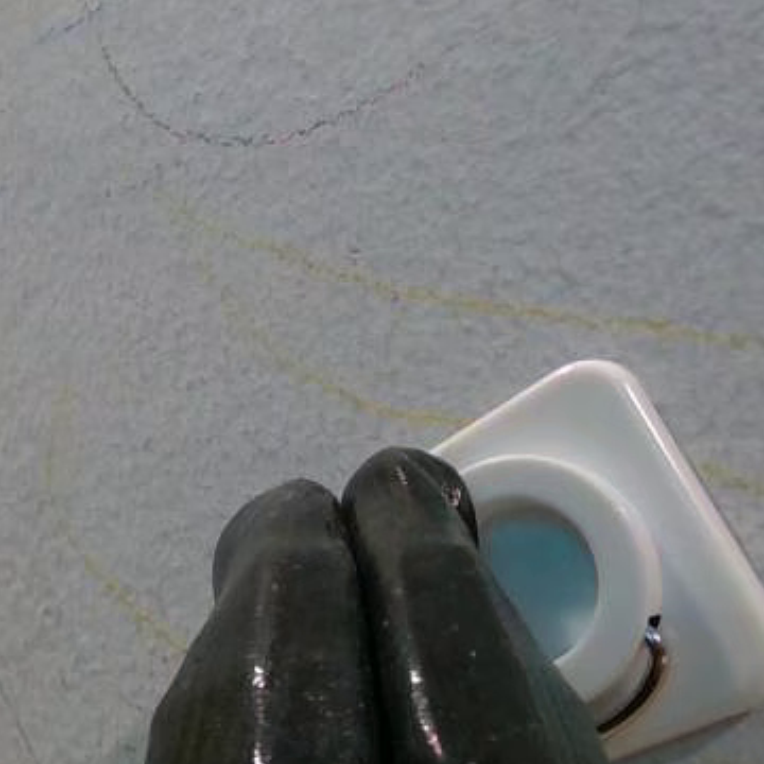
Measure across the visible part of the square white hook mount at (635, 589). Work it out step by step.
Actual size ≈ 4.1 cm
Opposite edges: (514, 395), (720, 724)
Size in the image = √((720 - 514)² + (724 - 395)²) = 388 px
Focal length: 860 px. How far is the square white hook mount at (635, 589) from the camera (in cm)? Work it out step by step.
Depth = focal length × actual size / size in the image = 860 × 4.1 / 388 = 9.1 cm
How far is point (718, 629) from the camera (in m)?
0.086
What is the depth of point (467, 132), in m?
0.113
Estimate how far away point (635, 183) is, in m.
0.099
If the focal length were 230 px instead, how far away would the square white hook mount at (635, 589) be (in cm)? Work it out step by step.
Depth = focal length × actual size / size in the image = 230 × 4.1 / 388 = 2.4 cm
